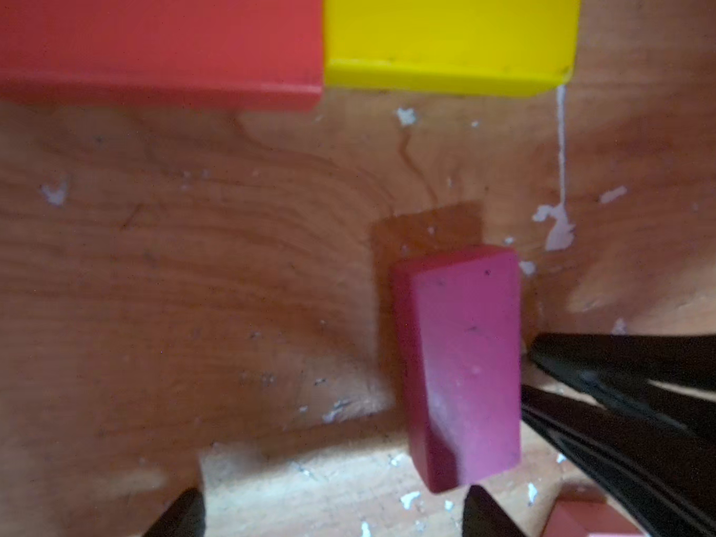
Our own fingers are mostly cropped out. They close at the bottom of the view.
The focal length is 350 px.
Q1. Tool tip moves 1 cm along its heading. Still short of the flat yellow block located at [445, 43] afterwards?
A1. yes

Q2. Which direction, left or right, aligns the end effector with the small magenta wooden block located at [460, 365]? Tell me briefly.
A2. Hmm, right.

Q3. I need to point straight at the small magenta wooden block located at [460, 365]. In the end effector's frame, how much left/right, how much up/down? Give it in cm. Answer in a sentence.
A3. Move 3.1 cm right and 3.6 cm up.

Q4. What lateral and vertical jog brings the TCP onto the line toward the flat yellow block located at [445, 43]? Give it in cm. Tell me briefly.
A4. About 2.2 cm right and 10.0 cm up.

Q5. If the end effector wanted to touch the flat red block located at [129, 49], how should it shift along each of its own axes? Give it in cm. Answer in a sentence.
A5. Go 3.4 cm left, 9.7 cm up and 0.8 cm forward.

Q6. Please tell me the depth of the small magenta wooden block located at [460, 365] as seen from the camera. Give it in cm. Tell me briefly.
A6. Roughly 8.7 cm.

